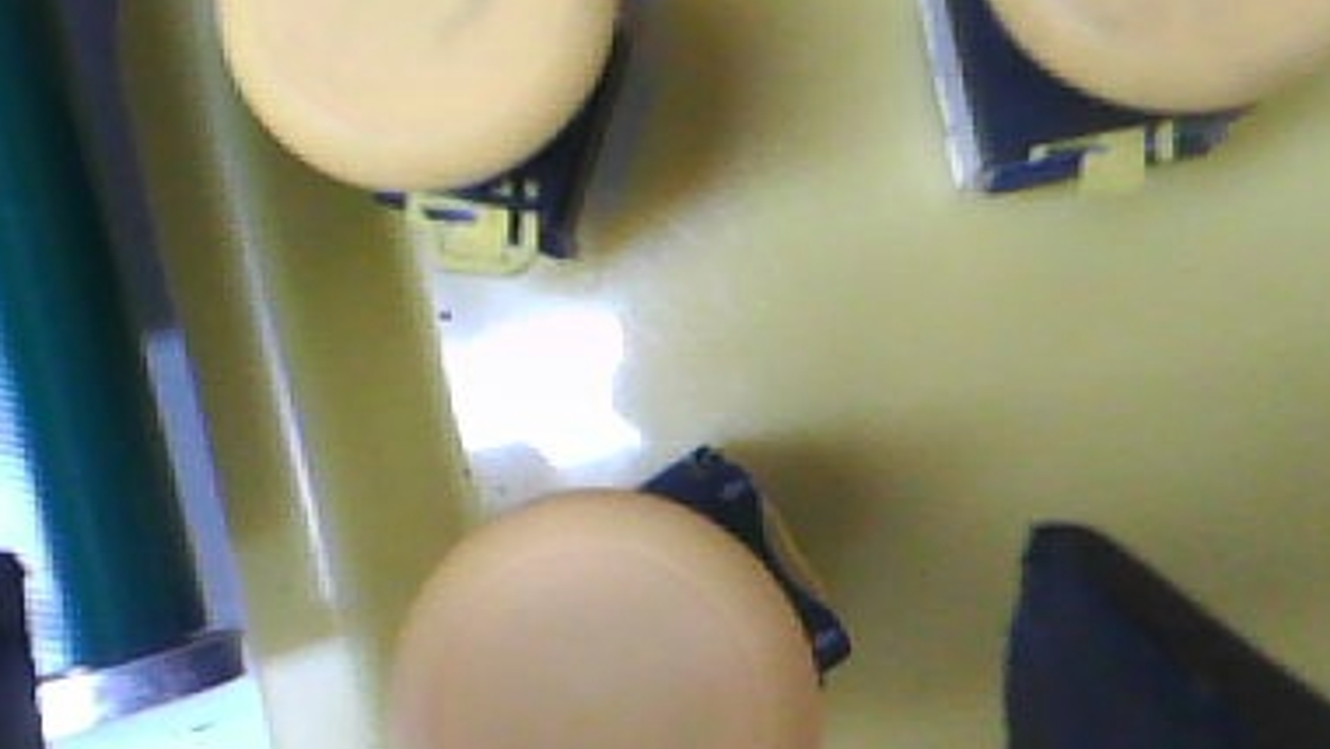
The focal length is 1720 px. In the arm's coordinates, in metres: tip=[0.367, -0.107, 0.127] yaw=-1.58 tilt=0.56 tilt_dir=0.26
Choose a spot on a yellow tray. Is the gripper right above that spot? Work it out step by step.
Yellow tray: at (1265, 421)
Spot straight below the gripper: (626, 637)
Gap right in the picture ≈ 0.071 m
Gap up in the picture ≈ 0.021 m
Picture right, in the arm's axes = (cos(yaw), sin(yaw)) = (cos(-1.58), sin(-1.58)) = (-0.009, -1.000)
Picture up, in the arm's axes = (-sin(yaw), cos(yaw)) = (1.000, -0.009)
Move = gap right · picture right + gap up · picture up = 0.071 · (-0.009, -1.000) + 0.021 · (1.000, -0.009) = (0.020, -0.071) m
Goal = tip + move = (0.367, -0.107) + (0.020, -0.071) = (0.387, -0.178) m
Distance to move = √(0.020² + (-0.071)²) = 0.074 m
Lined up (within 0.02 m)? 0.074 ≥ 0.02, so no
